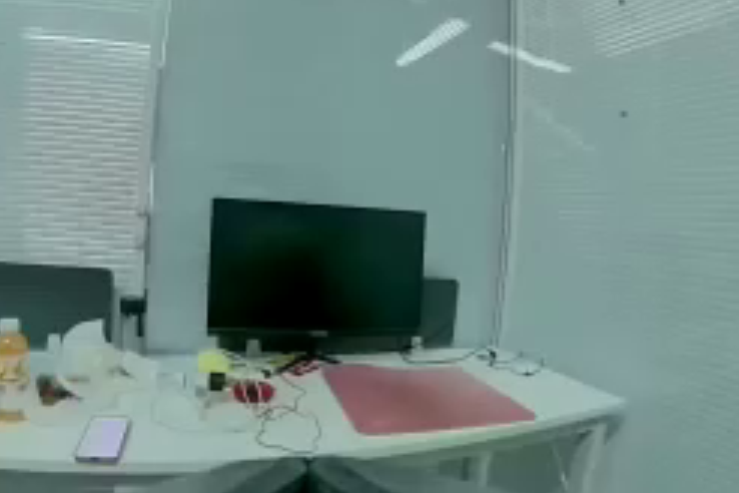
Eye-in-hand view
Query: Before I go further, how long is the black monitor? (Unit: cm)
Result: around 62.0 cm
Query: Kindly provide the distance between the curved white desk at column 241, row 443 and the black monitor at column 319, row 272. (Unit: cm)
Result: around 54.5 cm
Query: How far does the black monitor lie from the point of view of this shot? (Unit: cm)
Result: around 124.1 cm
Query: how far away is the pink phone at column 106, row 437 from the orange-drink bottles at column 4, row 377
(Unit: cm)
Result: around 23.2 cm
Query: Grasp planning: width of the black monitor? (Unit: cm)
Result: around 39.2 cm
